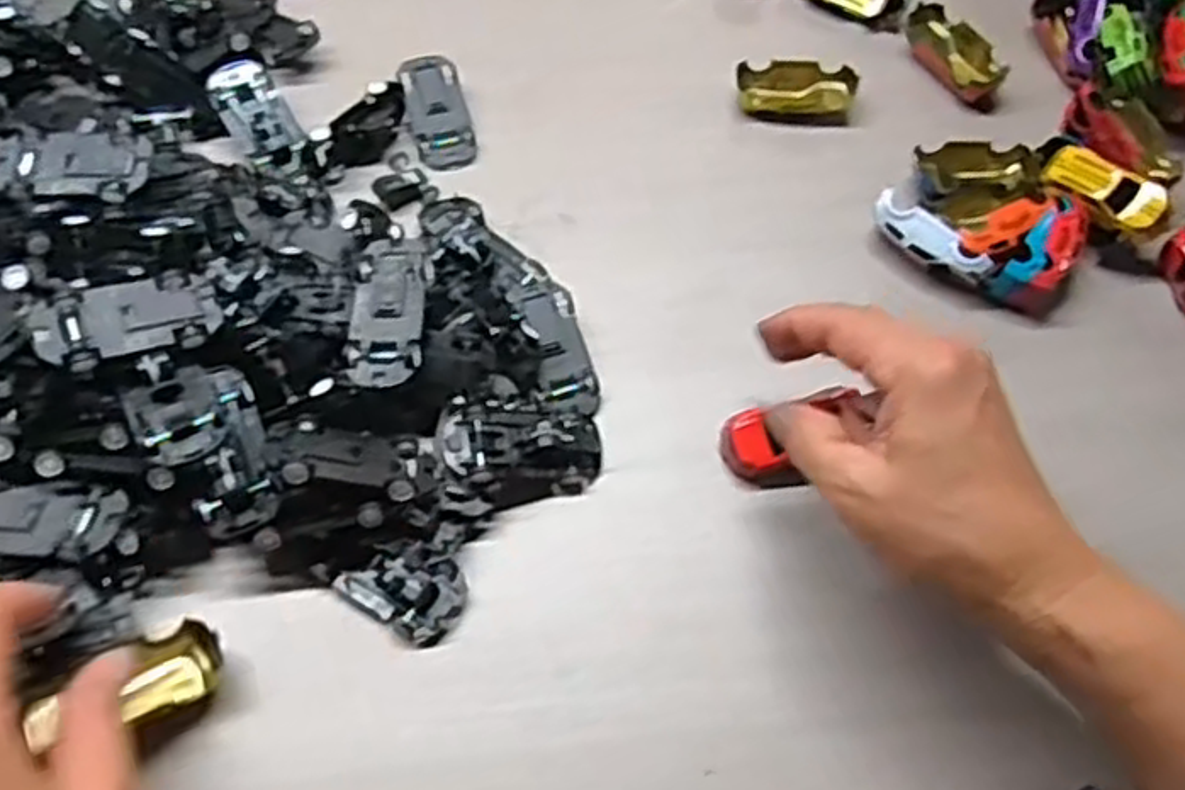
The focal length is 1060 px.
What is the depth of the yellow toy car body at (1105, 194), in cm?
51.7
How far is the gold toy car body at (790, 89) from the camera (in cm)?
57.3
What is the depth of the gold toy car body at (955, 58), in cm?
59.6
